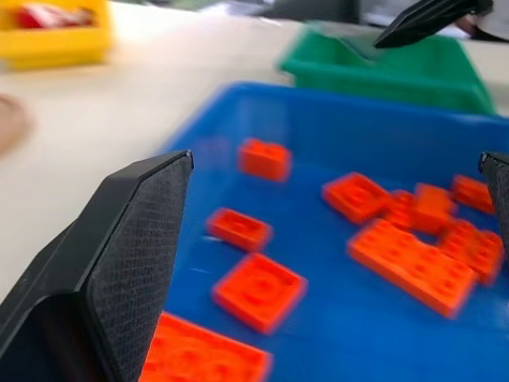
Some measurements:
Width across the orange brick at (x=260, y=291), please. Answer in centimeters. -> 3.5cm
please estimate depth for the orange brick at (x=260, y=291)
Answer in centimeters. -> 20.3cm
